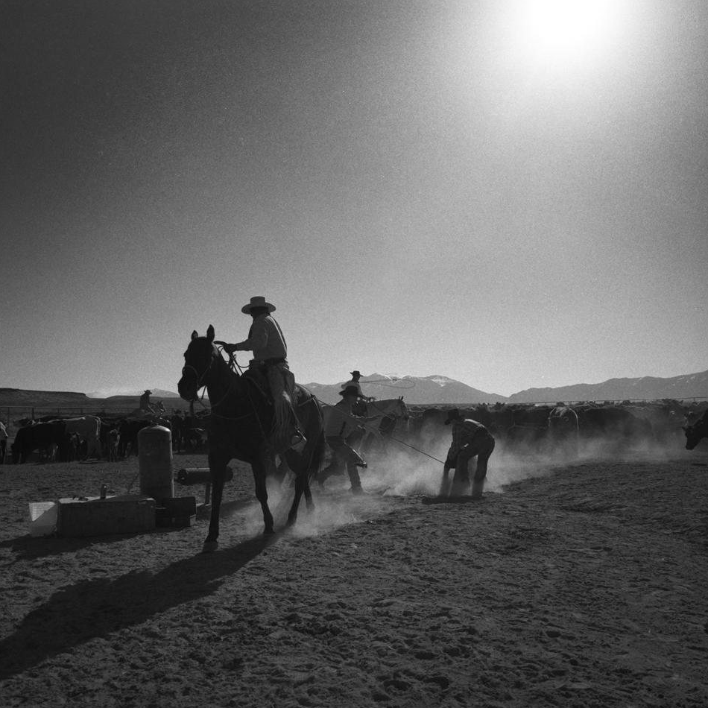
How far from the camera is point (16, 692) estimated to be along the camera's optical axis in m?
3.14

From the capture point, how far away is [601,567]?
18.7 ft

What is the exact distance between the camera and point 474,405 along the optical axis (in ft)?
220

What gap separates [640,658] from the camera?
11.6 feet

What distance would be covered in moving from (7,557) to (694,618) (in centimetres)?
730

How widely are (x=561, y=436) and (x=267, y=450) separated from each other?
1763 centimetres

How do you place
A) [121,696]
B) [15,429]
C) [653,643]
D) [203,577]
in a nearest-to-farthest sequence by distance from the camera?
[121,696]
[653,643]
[203,577]
[15,429]

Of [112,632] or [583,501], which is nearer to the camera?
[112,632]

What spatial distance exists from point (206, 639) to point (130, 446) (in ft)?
88.3

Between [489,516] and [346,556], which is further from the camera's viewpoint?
[489,516]

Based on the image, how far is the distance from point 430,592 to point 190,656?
2.26 meters

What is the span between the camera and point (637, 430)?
80.2 ft

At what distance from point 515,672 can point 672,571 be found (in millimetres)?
3207

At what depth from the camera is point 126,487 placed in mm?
13300

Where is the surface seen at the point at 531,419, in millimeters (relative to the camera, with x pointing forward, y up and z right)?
(25313, -3175, 8531)

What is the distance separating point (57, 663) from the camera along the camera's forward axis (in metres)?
3.52

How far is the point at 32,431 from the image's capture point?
75.5 ft

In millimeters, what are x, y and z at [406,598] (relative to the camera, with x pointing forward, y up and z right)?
(4787, -2238, 480)

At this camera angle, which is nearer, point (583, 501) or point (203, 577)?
point (203, 577)

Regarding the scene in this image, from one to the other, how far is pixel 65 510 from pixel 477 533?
580cm

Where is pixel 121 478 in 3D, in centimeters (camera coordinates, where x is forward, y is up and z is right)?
(1521, -365, -678)

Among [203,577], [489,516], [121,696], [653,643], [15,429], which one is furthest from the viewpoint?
[15,429]

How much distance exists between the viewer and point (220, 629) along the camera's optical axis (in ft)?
13.4
